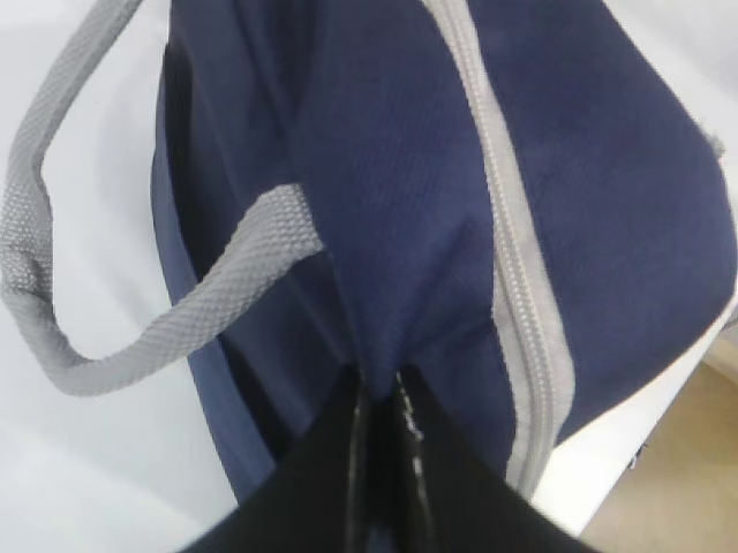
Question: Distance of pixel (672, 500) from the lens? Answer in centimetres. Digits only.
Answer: 111.3

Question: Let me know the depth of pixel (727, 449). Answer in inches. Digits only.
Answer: 47.0

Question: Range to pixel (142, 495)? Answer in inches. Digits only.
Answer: 10.5

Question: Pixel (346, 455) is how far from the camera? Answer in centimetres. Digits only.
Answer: 8.2

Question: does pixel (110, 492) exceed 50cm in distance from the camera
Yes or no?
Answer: No

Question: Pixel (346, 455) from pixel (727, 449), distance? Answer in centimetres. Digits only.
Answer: 139.2

